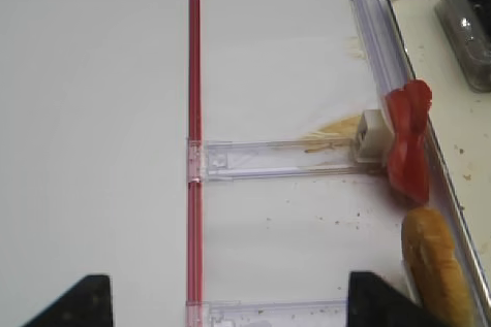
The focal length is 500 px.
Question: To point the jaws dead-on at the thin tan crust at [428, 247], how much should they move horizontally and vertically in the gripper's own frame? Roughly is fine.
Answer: Right by 11 cm, then down by 5 cm.

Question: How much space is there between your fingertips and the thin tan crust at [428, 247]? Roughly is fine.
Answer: About 18 cm.

